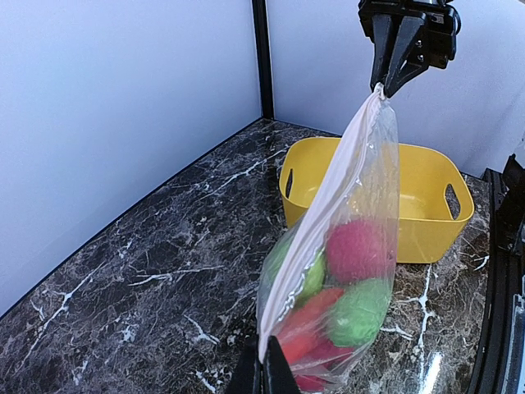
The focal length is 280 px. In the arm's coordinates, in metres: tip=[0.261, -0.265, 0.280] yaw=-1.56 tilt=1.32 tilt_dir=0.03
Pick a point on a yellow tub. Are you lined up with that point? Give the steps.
Yellow tub: at (429, 229)
Where the gripper would land if lowered vertically: (262, 347)
Offset right in the picture ≈ 0.223 m
Offset up in the picture ≈ 0.198 m
Picture right, in the arm's axes = (cos(yaw), sin(yaw)) = (cos(-1.56), sin(-1.56)) = (0.011, -1.000)
Picture up, in the arm's axes = (-sin(yaw), cos(yaw)) = (1.000, 0.011)
Move = offset right × picture right + offset up × picture up = 0.223 × (0.011, -1.000) + 0.198 × (1.000, 0.011) = (0.200, -0.221) m
Target = tip + move = (0.261, -0.265) + (0.200, -0.221) = (0.461, -0.486) m
Distance to move = √(0.200² + (-0.221)²) = 0.298 m
Lined up (within 0.02 m)? 0.298 ≥ 0.02, so no
